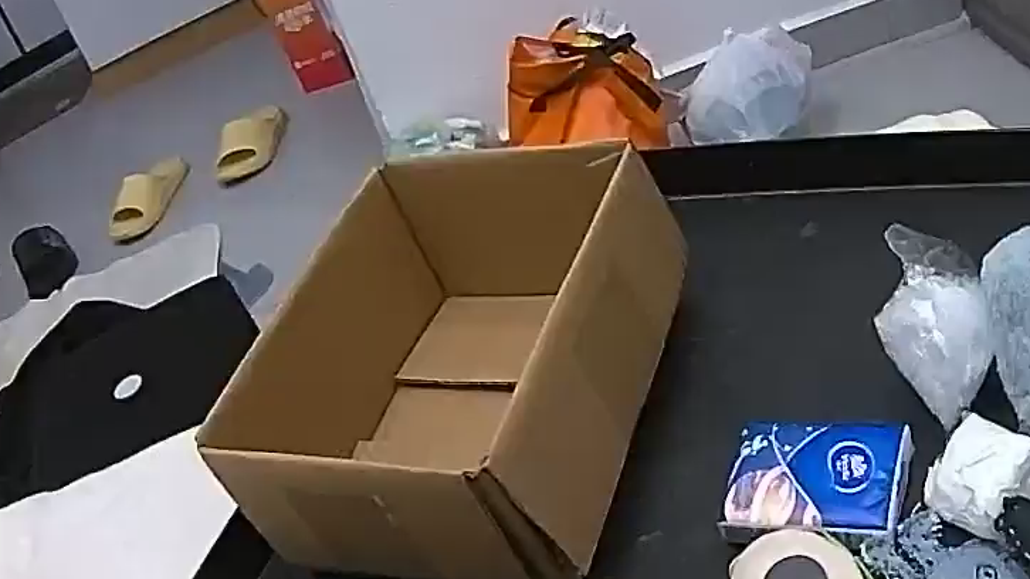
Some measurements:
- From the camera's view, which side of the blue tissue pack should you push, right or left, to slide it toward the white wad?
A) right
B) left
- B
- Cutting the print down the middle and keeping only the left piece, would you still have most of the blue tissue pack?
A) yes
B) no
- B
